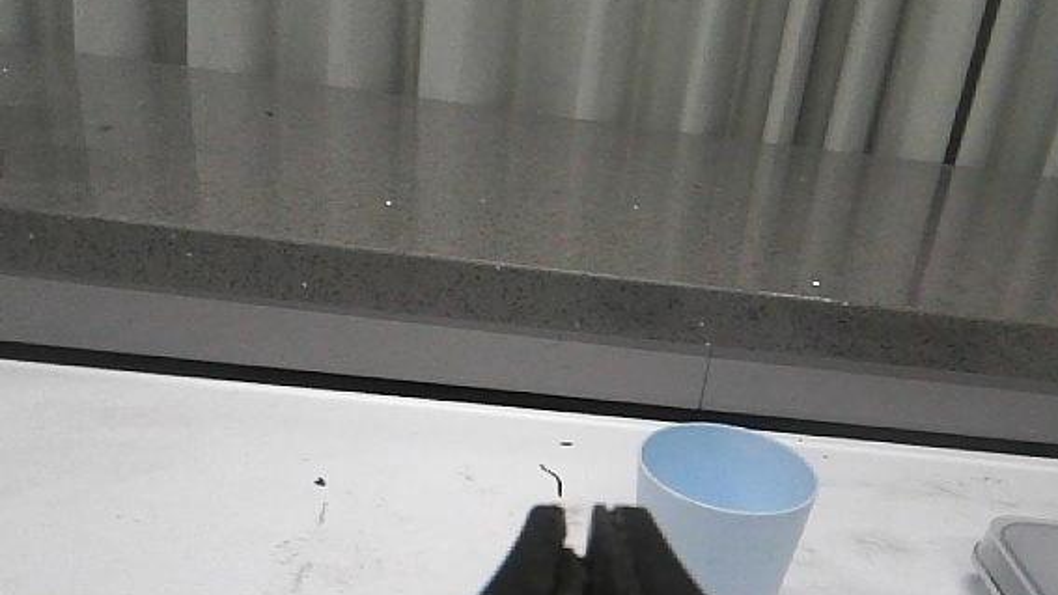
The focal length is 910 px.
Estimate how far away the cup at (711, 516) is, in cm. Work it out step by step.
Real size ≈ 6.8 cm
Opposite edges: (637, 485), (794, 551)
Apparent size = √((794 - 637)² + (551 - 485)²) = 170 px
Distance from the camera = focal length · real size / apparent size = 910 · 6.8 / 170 = 36.4 cm
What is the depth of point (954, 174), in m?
1.103
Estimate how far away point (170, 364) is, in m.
0.589
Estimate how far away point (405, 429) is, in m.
0.551
